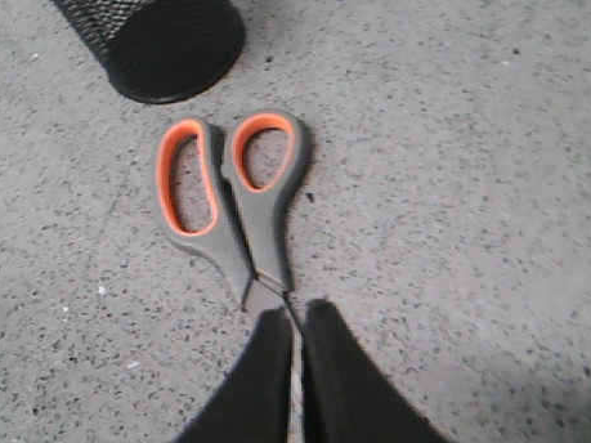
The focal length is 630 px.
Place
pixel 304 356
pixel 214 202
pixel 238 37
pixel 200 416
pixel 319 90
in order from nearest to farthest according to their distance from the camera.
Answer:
pixel 200 416 → pixel 304 356 → pixel 214 202 → pixel 319 90 → pixel 238 37

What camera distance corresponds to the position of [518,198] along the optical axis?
0.261m

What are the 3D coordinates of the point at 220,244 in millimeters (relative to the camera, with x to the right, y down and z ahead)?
(-32, 10, 273)

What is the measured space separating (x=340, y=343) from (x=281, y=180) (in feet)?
0.613

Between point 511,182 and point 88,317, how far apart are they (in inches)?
7.56

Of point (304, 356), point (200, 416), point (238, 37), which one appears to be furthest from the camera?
point (238, 37)

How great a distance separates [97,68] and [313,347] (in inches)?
12.00

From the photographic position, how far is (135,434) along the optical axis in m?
0.253

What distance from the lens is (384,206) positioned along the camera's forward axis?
0.274m

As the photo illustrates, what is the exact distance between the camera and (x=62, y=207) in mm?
315

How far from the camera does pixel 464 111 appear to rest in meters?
0.288

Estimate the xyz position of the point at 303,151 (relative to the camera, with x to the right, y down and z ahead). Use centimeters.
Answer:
(0.4, -3.2, 28.8)

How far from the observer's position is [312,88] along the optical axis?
31.6 centimetres

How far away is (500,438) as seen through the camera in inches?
8.72

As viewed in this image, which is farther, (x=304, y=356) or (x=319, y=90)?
(x=319, y=90)

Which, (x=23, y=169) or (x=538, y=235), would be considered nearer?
(x=538, y=235)

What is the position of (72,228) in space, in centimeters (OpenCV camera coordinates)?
(-10.8, 0.3, 30.7)

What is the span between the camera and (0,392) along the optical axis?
275 millimetres

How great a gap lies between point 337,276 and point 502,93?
11.5cm

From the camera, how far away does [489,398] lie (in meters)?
0.228

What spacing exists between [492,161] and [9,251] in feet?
0.756

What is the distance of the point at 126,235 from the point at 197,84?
88mm

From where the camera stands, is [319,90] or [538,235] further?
[319,90]
